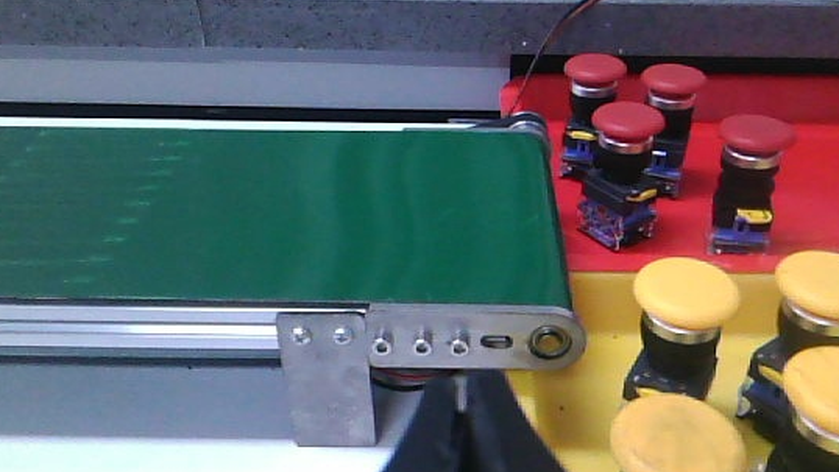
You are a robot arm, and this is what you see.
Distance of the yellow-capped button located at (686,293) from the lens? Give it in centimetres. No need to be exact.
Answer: 28 centimetres.
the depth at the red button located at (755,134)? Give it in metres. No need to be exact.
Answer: 0.39 metres.
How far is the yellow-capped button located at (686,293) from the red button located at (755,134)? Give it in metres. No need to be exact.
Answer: 0.15 metres.
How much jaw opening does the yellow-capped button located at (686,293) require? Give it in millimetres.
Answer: 37 millimetres.
